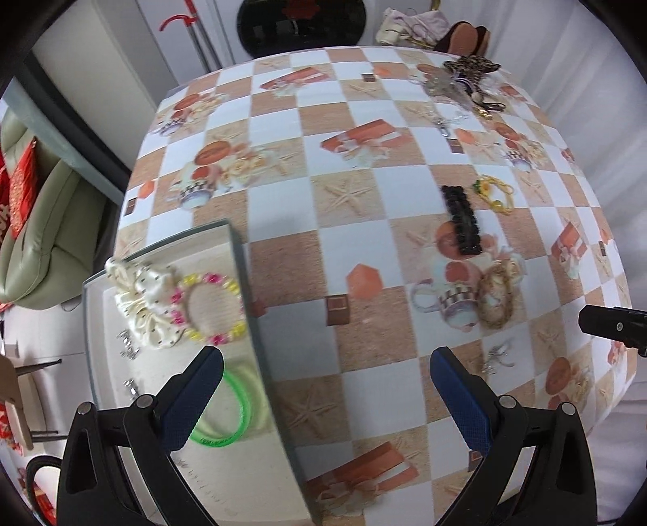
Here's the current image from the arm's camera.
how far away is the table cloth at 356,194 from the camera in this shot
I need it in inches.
9.3
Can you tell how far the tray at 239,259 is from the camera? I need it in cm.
20.5
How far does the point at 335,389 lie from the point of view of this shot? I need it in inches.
7.5
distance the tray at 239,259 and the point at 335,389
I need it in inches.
5.3
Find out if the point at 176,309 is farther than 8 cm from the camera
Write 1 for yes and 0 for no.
1
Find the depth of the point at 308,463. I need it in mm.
172
